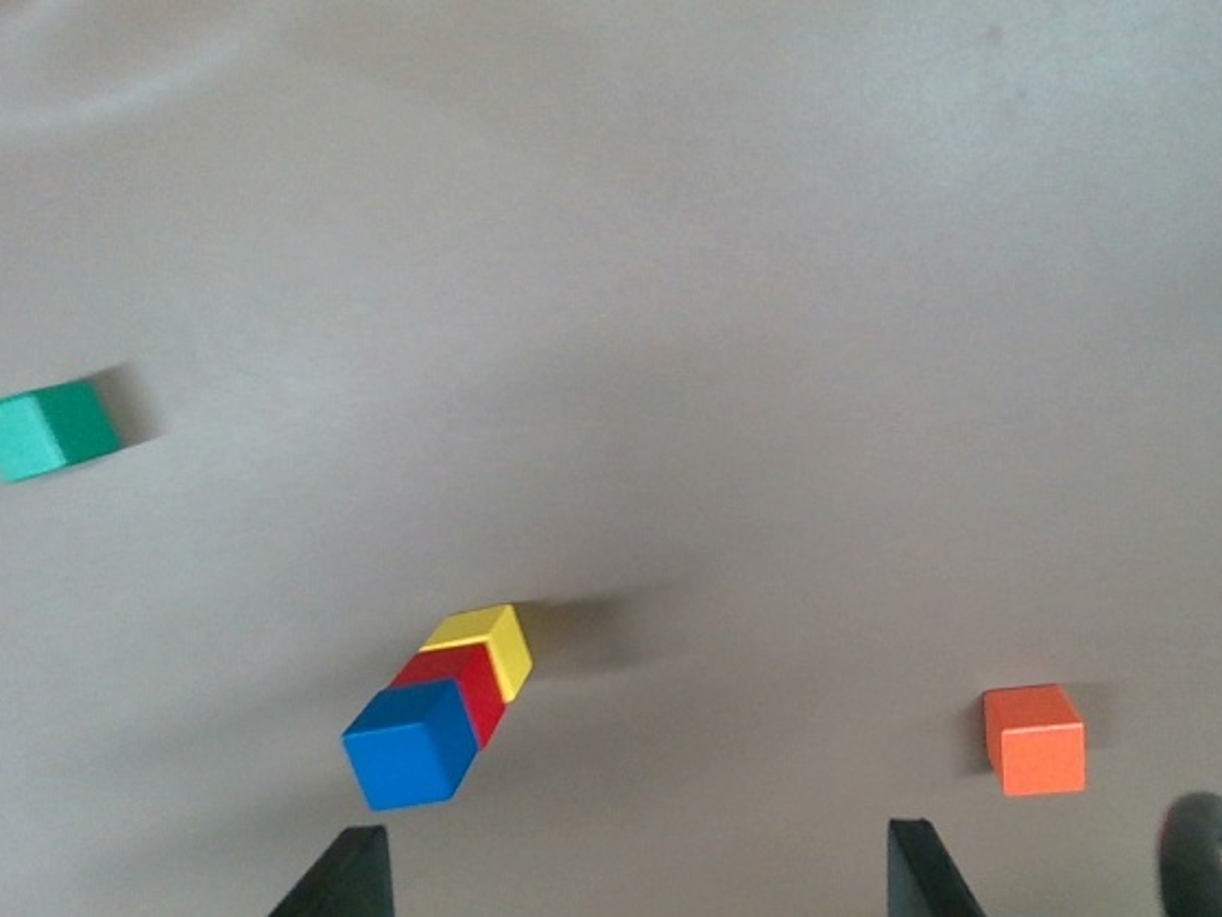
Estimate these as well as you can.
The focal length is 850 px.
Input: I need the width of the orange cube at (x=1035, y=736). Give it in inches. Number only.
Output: 2.2
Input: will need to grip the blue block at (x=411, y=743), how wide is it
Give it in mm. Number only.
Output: 65
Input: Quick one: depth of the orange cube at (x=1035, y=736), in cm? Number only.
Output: 51.8
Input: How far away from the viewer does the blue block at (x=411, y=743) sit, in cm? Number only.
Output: 44.3
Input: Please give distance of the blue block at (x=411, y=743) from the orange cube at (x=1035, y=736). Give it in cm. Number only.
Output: 36.7
